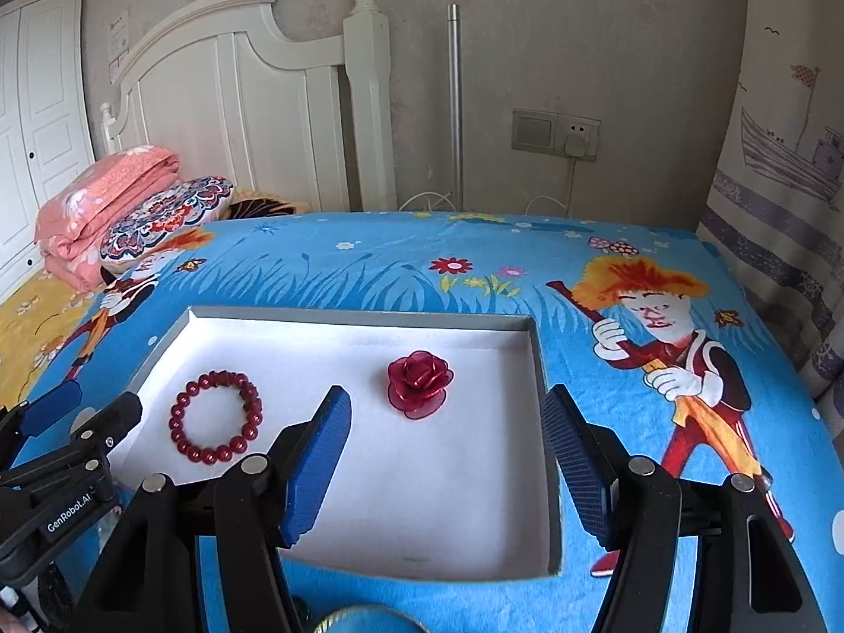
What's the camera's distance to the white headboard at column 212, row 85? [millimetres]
Estimated at 760 millimetres.

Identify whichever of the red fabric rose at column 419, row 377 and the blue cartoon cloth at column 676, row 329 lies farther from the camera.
The blue cartoon cloth is the farther one.

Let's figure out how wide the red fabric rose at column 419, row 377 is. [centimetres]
Just about 4.0 centimetres.

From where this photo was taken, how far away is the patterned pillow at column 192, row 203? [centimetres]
It's 63.3 centimetres away.

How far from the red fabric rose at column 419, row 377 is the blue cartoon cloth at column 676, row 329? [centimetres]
Approximately 23.4 centimetres.

